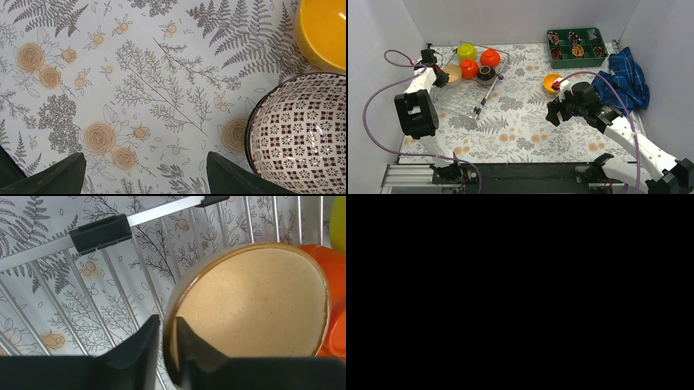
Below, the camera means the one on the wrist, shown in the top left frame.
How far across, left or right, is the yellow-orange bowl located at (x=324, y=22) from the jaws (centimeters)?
18.7 cm right.
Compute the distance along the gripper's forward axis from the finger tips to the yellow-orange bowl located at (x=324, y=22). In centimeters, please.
Approximately 16.8 cm.
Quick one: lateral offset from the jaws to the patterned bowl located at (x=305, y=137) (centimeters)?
16.3 cm right.
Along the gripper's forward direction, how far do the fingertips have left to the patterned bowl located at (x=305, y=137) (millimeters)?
Approximately 71 mm.
